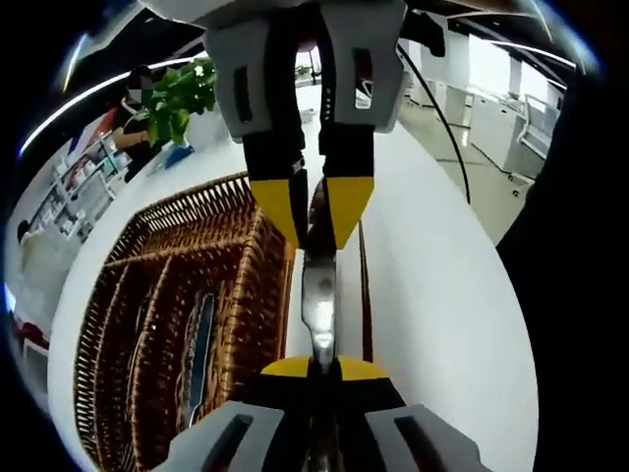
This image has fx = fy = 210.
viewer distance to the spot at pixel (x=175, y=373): 11.4 cm
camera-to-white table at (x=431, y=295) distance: 14.2 cm
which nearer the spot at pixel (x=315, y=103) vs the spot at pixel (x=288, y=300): the spot at pixel (x=288, y=300)
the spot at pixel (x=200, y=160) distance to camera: 42.4 cm
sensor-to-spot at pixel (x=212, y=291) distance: 16.2 cm
